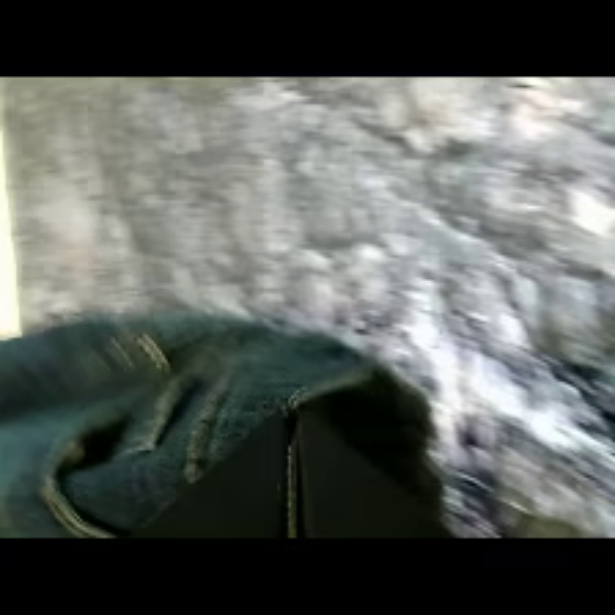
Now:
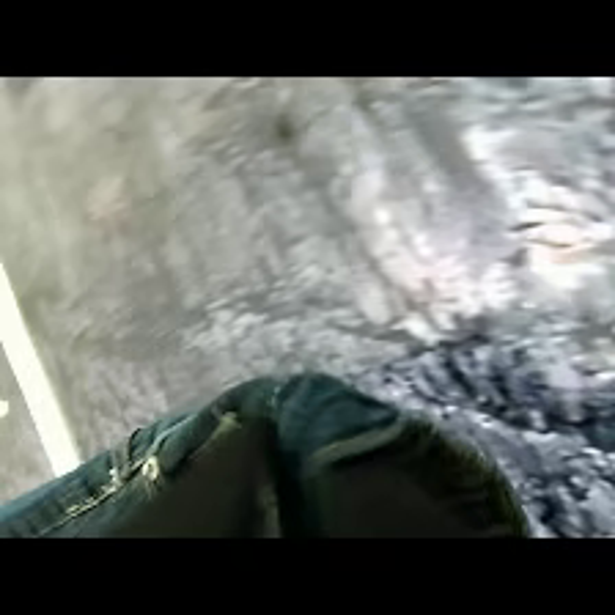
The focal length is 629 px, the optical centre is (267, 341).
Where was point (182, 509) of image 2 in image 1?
on the gripper
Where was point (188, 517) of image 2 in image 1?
on the gripper
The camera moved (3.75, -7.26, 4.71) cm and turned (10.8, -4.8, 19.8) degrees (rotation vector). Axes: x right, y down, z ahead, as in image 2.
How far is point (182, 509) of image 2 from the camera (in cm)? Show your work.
In image 1: it moves with the camera, so can't triangulate
Depth by eye ~ 10.7 cm
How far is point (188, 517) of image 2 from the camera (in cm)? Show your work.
In image 1: it moves with the camera, so can't triangulate
Depth by eye ~ 10.4 cm
